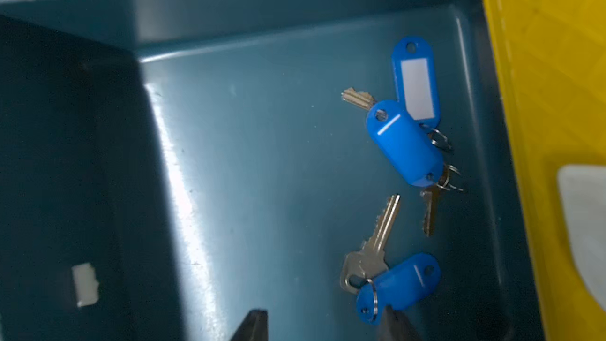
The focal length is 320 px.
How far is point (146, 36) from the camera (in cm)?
13.9
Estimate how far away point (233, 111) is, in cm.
16.0
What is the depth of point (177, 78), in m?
0.157
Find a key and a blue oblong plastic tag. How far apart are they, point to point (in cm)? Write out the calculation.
Key: at (362, 264), depth ≈ 16.6 cm
Blue oblong plastic tag: at (413, 53), depth ≈ 16.9 cm
Gap in the image plane ≈ 10.8 cm
Depth gap = 16.9 - 16.6 = 0.3 cm
Total distance = √(gap in the image plane² + depth gap²) = √(10.8² + 0.3²) = 10.8 cm
